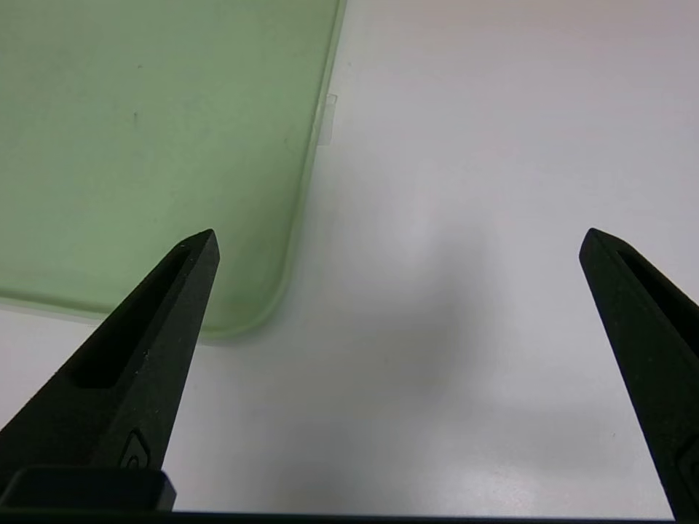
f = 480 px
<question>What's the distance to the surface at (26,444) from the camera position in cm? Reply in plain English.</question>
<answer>Close to 6.8 centimetres.</answer>
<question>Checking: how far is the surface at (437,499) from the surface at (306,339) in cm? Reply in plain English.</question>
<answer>It's about 9.2 centimetres.</answer>
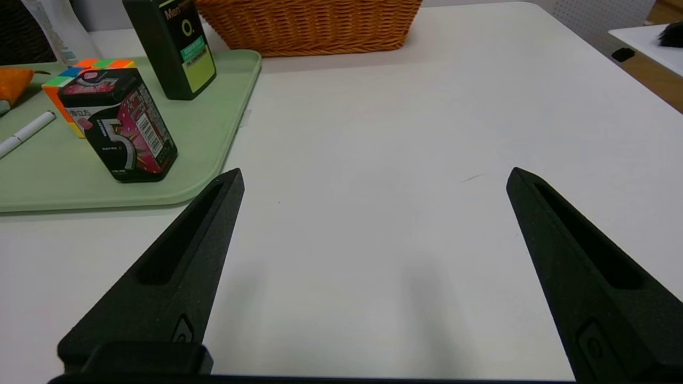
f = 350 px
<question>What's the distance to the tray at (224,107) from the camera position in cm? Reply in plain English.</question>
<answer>Close to 36.2 centimetres.</answer>
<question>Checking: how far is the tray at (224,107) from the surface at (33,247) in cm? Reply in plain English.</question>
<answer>It's about 20.0 centimetres.</answer>
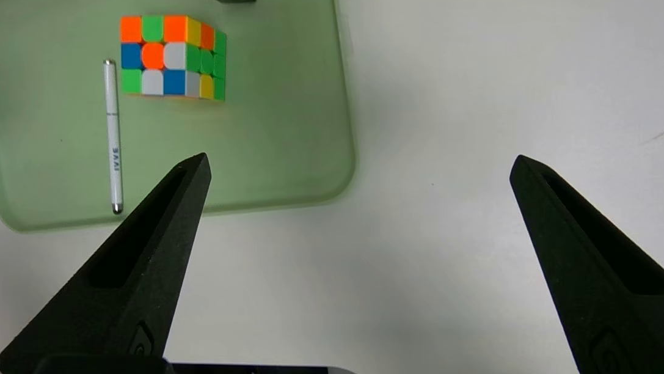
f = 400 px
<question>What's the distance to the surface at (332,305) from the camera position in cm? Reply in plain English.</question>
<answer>Close to 33.1 centimetres.</answer>
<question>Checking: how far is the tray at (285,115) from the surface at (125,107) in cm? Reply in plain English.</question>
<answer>It's about 15.7 centimetres.</answer>
